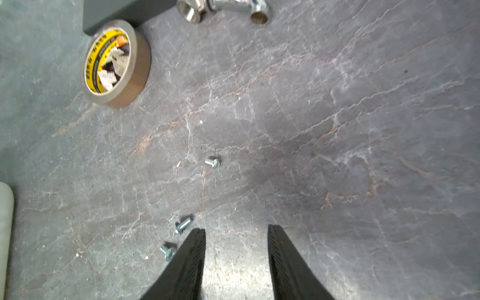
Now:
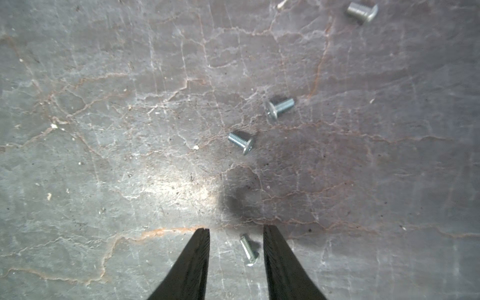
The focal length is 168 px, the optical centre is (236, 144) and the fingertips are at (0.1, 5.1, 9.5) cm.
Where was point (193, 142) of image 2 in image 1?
[145, 254]
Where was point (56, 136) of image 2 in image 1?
[77, 262]
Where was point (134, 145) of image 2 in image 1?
[115, 261]
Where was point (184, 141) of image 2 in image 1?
[140, 254]
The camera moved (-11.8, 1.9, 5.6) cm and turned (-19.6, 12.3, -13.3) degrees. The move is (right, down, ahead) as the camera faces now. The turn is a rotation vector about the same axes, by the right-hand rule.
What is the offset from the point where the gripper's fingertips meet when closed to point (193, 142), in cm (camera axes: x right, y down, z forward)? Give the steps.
Match in image 1: (145, 254)
Lens distortion: small
Corrected for the turn = (145, 254) rotated by (19.6, -12.3, 13.3) degrees = (91, 168)
Shift in x = 91 − 193 = -102 px
Pixels from centre = 91 − 236 = -145 px
Depth = (focal length × move right − pixels from centre × move ahead) / shift = (168 × (-11.8) − (-145) × 5.6) / (-102) = (-1982.4 − (-812)) / (-102) = -1170.4 / (-102) = 11.5 cm
Right of the camera = (x − centre x) × depth / focal length = (193 − 236) × 11.5 / 168 = -2.9 cm
Down from the camera = (y − centre y) × depth / focal length = (142 − 144) × 11.5 / 168 = -0.1 cm
From the fingertips = (right, down, depth) − fingertips = (-2.9, -0.1, 11.5) − (0.1, 5.1, 9.5) = (-3.0, -5.2, 2.0) cm
Is that point where the fingertips would close? no
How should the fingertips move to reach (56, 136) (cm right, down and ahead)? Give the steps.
Match in image 1: (77, 262)
Lens distortion: small
Corrected for the turn = (77, 262) rotated by (19.6, -12.3, 13.3) degrees = (3, 165)
Shift in x = 3 − 56 = -53 px
Pixels from centre = 3 − 236 = -233 px
Depth = (focal length × move right − pixels from centre × move ahead) / shift = (168 × (-11.8) − (-233) × 5.6) / (-53) = (-1982.4 − (-1304.8)) / (-53) = -677.6 / (-53) = 12.8 cm
Right of the camera = (x − centre x) × depth / focal length = (56 − 236) × 12.8 / 168 = -13.7 cm
Down from the camera = (y − centre y) × depth / focal length = (136 − 144) × 12.8 / 168 = -0.6 cm
From the fingertips = (right, down, depth) − fingertips = (-13.7, -0.6, 12.8) − (0.1, 5.1, 9.5) = (-13.8, -5.7, 3.3) cm
Is that point where the fingertips would close? no
